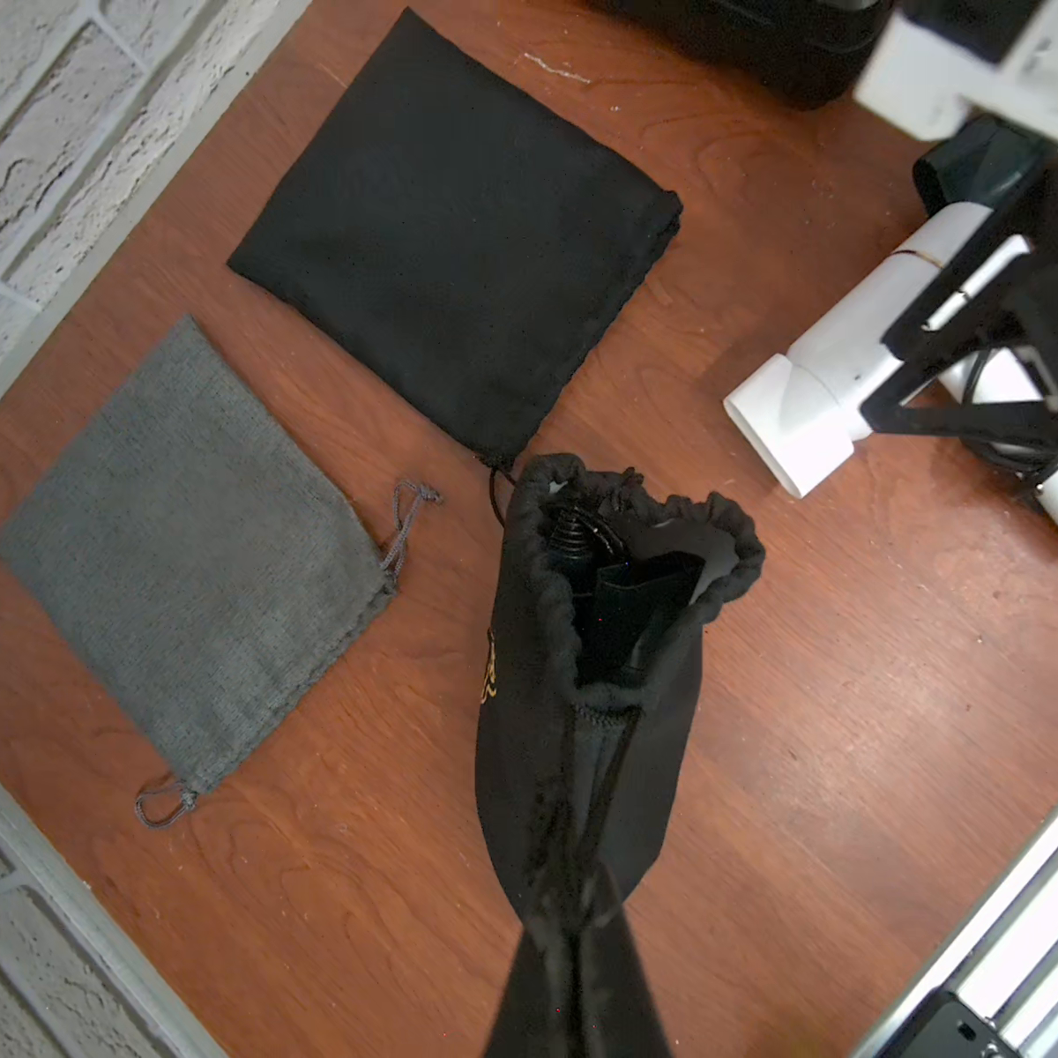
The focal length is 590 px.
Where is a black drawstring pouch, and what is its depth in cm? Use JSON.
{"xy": [459, 233], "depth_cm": 39.2}
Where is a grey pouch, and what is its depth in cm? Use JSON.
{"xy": [195, 556], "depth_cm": 40.3}
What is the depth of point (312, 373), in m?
0.411
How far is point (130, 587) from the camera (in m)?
0.406
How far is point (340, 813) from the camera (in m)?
0.387
